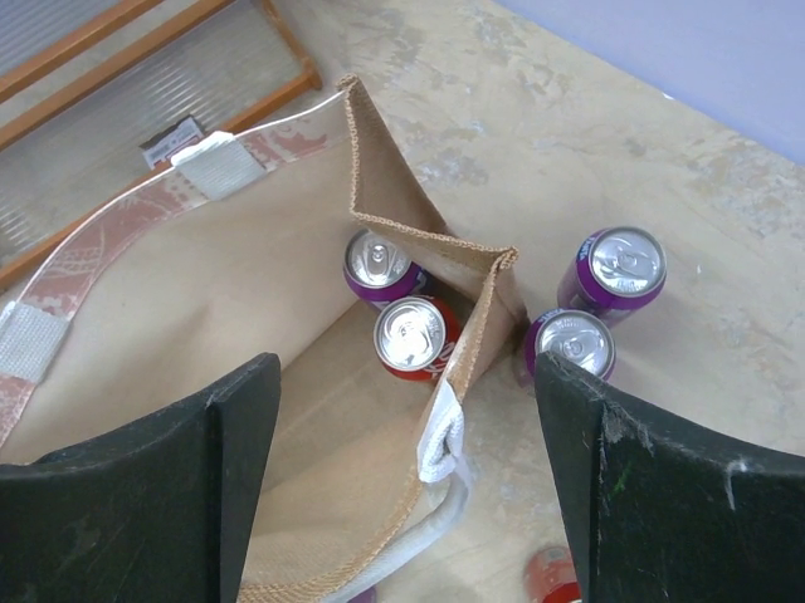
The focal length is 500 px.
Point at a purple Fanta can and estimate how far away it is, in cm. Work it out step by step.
Position in the image: (616, 275)
Opposite edges: (576, 258), (659, 291)
Span in pixels = √((659 − 576)² + (291 − 258)²) = 89 px
Real span ≈ 6.2 cm
Distance from the camera = focal length × real span / span in pixels = 500 × 6.2 / 89 = 34.8 cm
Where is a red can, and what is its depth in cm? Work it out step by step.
Position in the image: (418, 329)
Opposite edges: (399, 375), (430, 296)
Span in pixels = √((430 − 399)² + (375 − 296)²) = 85 px
Real span ≈ 6.2 cm
Distance from the camera = focal length × real span / span in pixels = 500 × 6.2 / 85 = 36.5 cm
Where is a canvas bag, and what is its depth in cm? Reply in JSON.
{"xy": [208, 269], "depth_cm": 34.9}
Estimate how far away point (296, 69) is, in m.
0.564
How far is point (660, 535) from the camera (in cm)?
7.6
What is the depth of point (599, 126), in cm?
50.3
